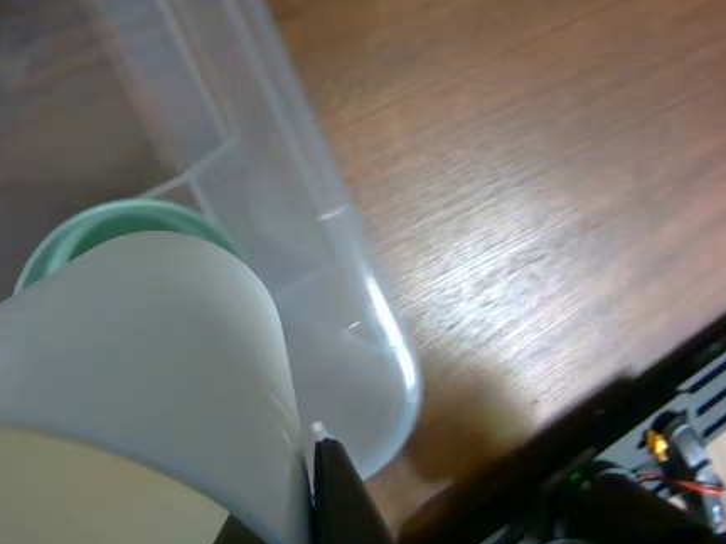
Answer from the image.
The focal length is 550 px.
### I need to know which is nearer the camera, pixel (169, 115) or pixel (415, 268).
Pixel (169, 115).

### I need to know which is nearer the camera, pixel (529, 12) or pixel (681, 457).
Pixel (529, 12).

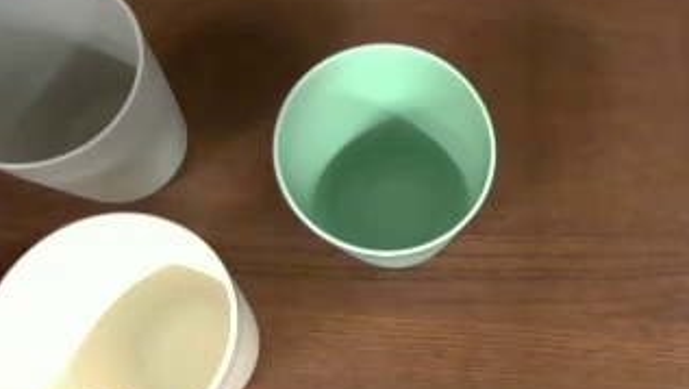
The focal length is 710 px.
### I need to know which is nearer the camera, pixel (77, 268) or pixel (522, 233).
Pixel (77, 268).

